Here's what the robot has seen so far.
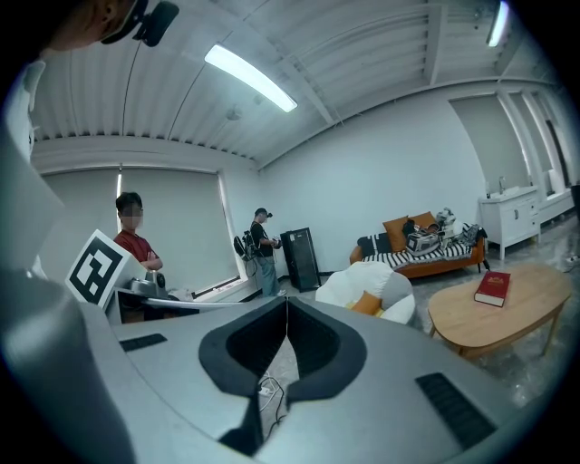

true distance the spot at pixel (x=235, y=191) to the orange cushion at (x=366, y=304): 2.72 meters.
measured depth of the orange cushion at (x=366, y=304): 0.94 meters.
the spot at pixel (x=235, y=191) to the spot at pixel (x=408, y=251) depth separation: 1.13 meters.
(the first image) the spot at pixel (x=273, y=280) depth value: 2.11 meters.
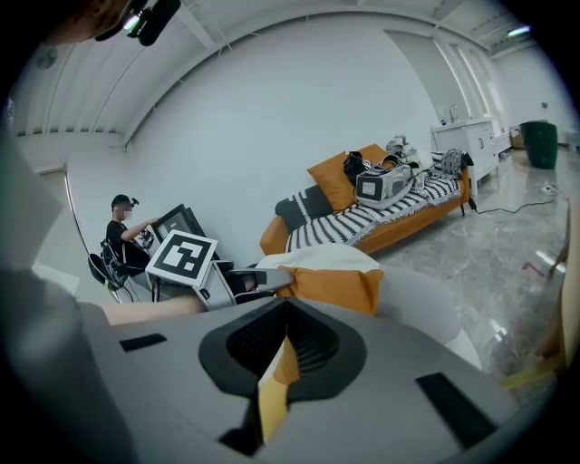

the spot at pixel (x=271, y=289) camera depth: 0.16 meters.
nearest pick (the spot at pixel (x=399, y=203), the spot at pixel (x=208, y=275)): The spot at pixel (x=208, y=275).
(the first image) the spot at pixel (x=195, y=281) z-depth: 1.88 meters.
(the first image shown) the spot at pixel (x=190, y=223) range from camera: 1.98 meters.
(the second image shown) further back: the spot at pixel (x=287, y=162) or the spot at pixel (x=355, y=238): The spot at pixel (x=287, y=162).
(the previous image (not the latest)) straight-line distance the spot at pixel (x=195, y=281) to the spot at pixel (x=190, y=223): 0.95 meters.
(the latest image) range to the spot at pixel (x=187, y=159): 1.32 meters.
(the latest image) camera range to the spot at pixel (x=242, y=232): 1.58 meters.
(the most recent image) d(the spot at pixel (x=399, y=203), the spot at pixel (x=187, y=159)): 2.14 meters.
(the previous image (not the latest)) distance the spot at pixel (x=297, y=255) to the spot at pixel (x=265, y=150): 2.33 meters.
